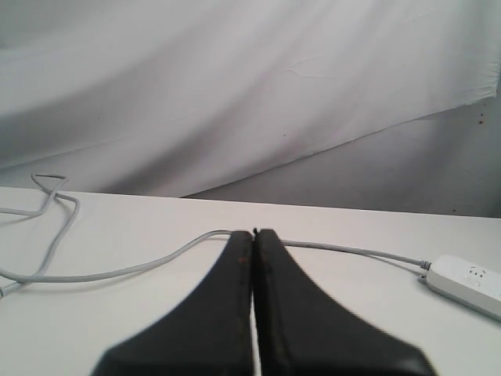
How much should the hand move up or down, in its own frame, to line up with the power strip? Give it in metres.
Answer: down by 0.215 metres
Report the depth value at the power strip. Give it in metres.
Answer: ~0.465 metres
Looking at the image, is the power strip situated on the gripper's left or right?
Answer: right
